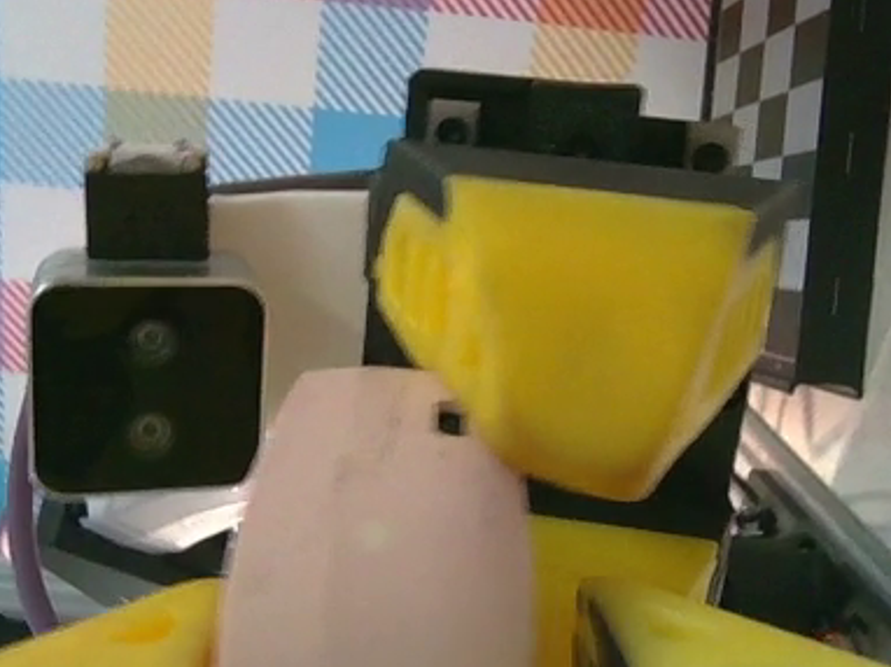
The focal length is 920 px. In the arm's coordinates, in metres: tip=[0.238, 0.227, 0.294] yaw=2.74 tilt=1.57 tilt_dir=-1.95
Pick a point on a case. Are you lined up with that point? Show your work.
Case: at (372, 605)
Going straight down, the gripper lands: right of the image
Offset right in the image ≈ 0.013 m (measured parallel to the ground, though from here the point appears left of the landing spot)
Offset up in the image ≈ -0.011 m
Image right, in the arm's axes = (cos(yaw), sin(yaw)) = (cos(2.74), sin(2.74)) = (-0.920, 0.391)
Image up, in the arm's axes = (-sin(yaw), cos(yaw)) = (-0.391, -0.920)
Move = offset right * image right + offset up * image up = 0.013 * (-0.920, 0.391) + (-0.011) * (-0.391, -0.920) = (-0.008, 0.015) m
Goal = tip + move = (0.238, 0.227) + (-0.008, 0.015) = (0.230, 0.242) m
Distance to move = sqrt((-0.008)^2 + 0.015^2) = 0.017 m
Lined up (within 0.02 m)? 0.017 < 0.02, so yes
